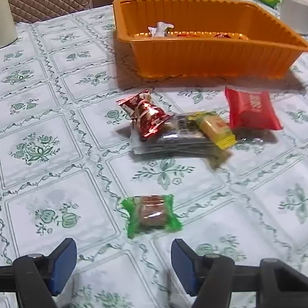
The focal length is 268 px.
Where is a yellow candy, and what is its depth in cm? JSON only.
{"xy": [217, 129], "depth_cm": 22.2}
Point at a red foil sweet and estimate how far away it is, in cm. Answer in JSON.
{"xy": [144, 114], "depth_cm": 23.4}
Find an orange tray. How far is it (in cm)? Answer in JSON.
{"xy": [206, 55], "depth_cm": 29.6}
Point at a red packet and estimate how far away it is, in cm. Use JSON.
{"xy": [251, 109], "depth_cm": 23.3}
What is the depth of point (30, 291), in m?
0.073
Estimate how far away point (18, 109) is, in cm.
31.4
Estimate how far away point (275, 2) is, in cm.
56.0
